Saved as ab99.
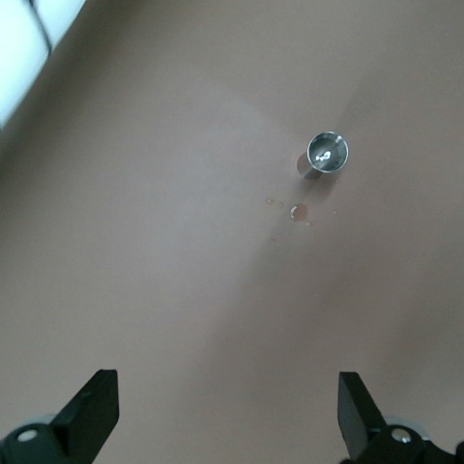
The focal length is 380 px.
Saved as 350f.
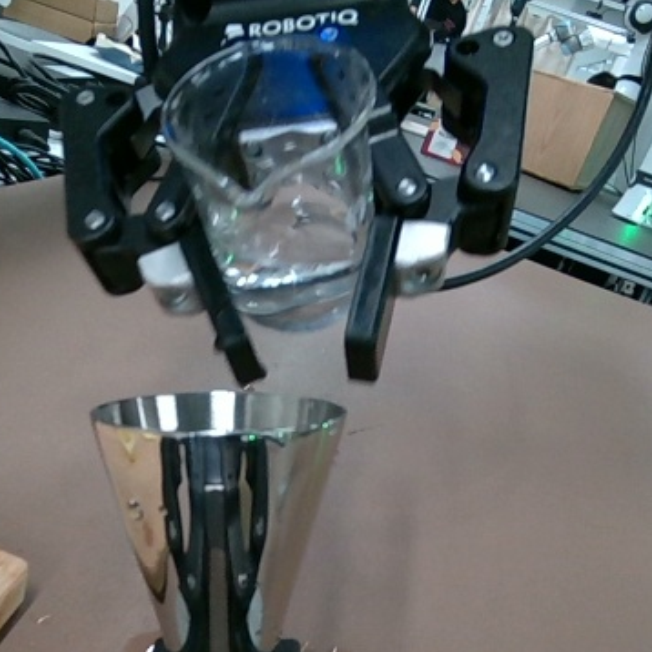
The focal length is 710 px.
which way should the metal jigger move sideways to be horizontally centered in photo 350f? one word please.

right

